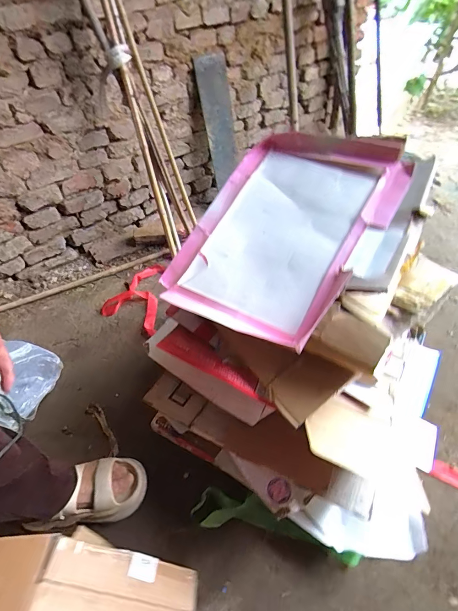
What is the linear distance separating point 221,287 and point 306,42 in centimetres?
143.8

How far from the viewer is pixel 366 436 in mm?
611

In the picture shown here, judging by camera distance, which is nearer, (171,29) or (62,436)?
(62,436)

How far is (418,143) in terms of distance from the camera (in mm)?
1943

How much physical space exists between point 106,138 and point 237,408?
1.041 metres

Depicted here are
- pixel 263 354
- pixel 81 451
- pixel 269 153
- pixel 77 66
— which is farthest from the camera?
pixel 77 66

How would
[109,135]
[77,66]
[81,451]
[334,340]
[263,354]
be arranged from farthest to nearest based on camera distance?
[109,135]
[77,66]
[81,451]
[263,354]
[334,340]

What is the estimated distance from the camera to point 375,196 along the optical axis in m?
0.526

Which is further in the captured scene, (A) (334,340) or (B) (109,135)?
(B) (109,135)

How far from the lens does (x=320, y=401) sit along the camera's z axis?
505 mm

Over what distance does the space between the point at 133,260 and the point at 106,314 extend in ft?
0.865

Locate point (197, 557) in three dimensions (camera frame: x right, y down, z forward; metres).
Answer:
(-0.060, 0.480, 0.633)

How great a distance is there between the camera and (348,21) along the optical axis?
139.8cm

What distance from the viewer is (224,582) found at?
610mm

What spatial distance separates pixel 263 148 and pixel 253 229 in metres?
0.207

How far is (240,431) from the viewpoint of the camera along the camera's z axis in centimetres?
64.2

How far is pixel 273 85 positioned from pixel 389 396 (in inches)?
56.01

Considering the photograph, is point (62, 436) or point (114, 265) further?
point (114, 265)

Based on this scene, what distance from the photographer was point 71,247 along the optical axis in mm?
1260

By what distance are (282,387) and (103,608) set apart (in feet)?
1.343

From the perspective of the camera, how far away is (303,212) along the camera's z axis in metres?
0.574

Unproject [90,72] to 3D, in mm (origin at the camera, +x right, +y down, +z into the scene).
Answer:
(-439, -738, 1052)

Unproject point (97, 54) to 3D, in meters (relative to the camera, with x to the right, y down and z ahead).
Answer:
(-0.401, -0.768, 1.015)
